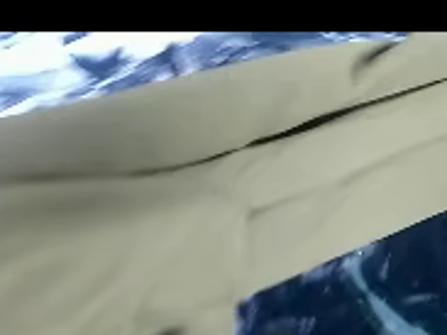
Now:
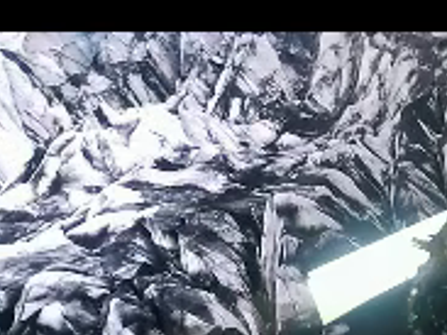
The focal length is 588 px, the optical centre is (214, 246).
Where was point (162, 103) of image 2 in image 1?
out of view
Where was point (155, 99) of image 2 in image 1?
out of view
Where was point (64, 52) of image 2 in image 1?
out of view
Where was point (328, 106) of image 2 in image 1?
out of view
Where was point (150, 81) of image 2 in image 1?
out of view
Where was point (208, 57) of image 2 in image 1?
out of view
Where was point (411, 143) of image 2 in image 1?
out of view
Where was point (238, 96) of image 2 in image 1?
out of view
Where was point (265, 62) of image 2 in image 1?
out of view
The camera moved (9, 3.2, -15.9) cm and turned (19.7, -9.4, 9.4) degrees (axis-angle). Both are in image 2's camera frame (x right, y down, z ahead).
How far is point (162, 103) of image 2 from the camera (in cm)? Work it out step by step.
Match in image 1: out of view, so can't triangulate
Estimated depth ≈ 55.7 cm
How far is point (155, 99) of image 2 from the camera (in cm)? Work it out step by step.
Match in image 1: out of view, so can't triangulate
Estimated depth ≈ 55.5 cm
